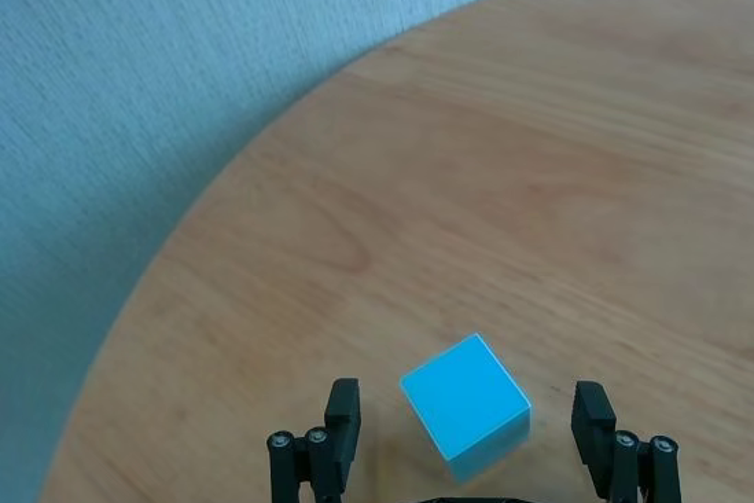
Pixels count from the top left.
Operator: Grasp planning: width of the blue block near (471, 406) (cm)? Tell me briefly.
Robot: Measured across, the blue block near (471, 406) comes to 3.0 centimeters.
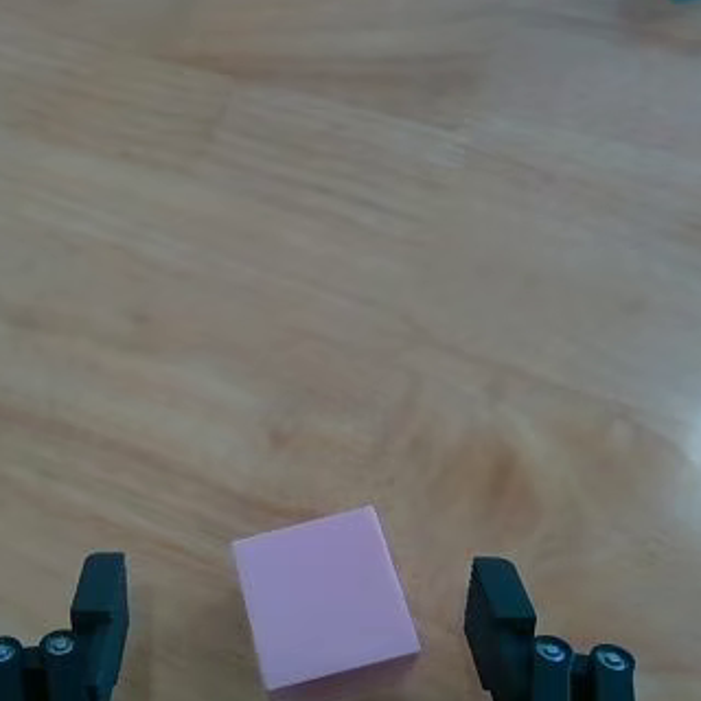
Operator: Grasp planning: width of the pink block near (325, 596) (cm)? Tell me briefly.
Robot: Measured across, the pink block near (325, 596) comes to 2.9 centimeters.
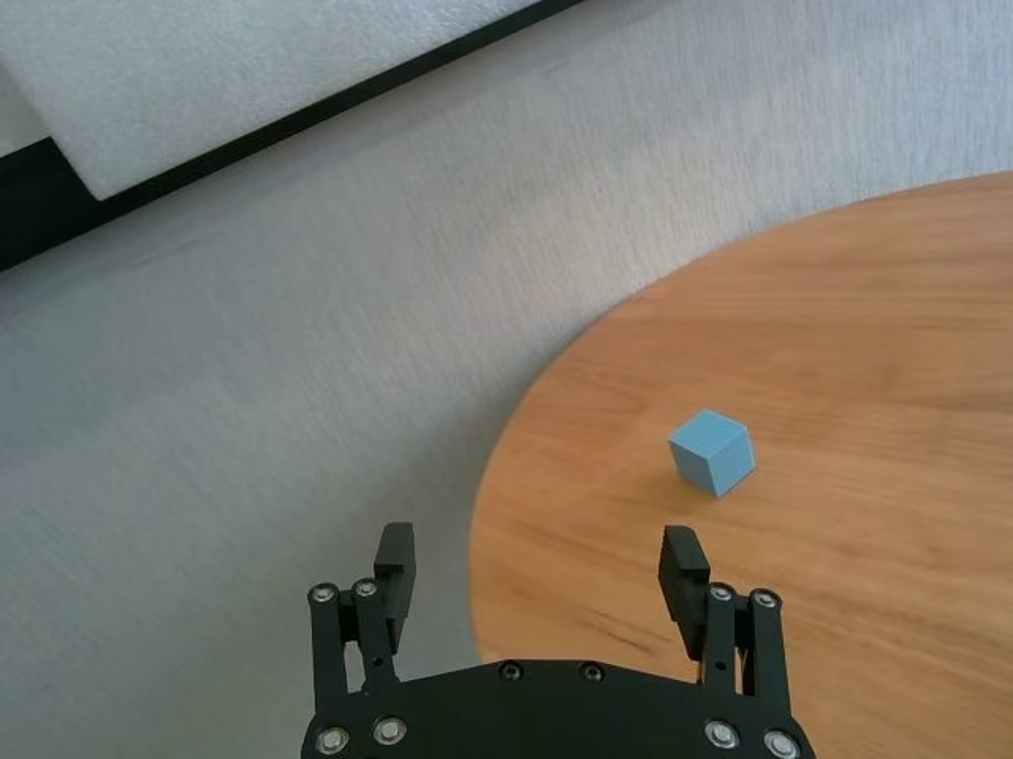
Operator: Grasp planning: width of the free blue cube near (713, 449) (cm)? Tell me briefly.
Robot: Measured across, the free blue cube near (713, 449) comes to 4.5 centimeters.
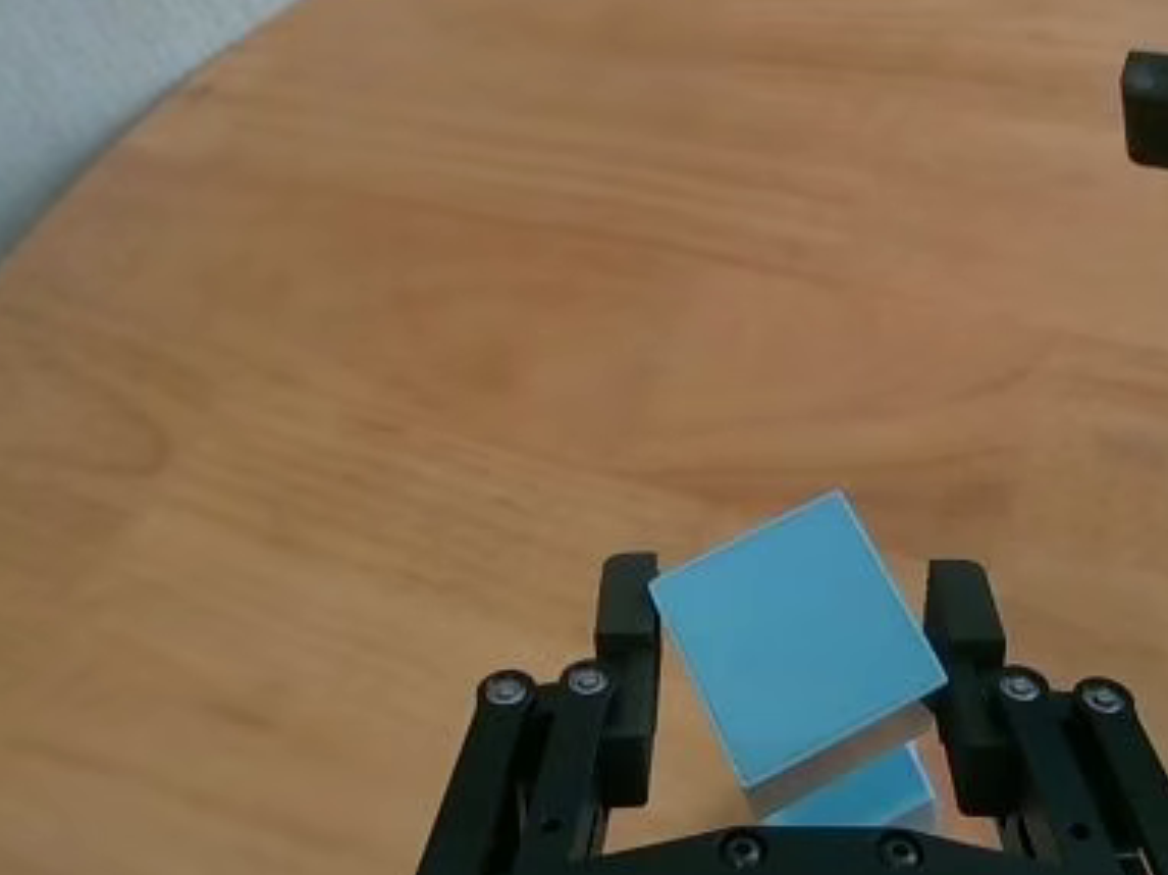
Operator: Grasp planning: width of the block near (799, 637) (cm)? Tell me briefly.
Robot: Measured across, the block near (799, 637) comes to 2.8 centimeters.
